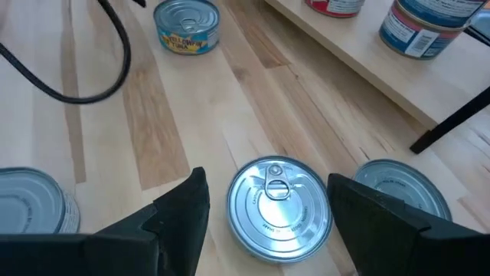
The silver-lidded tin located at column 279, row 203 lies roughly 3.7 inches from the fingertips.
